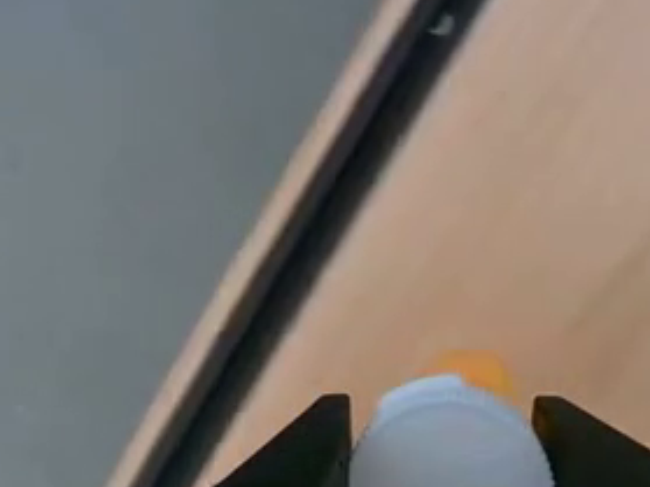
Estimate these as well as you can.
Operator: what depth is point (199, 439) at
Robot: approximately 0.200 m
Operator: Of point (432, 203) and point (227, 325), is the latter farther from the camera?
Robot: yep
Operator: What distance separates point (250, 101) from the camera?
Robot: approximately 0.982 m
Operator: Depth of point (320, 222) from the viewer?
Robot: approximately 0.193 m
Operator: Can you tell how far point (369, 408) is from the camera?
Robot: approximately 0.170 m
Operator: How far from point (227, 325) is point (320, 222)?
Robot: approximately 0.037 m
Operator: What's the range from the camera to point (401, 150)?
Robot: approximately 0.168 m
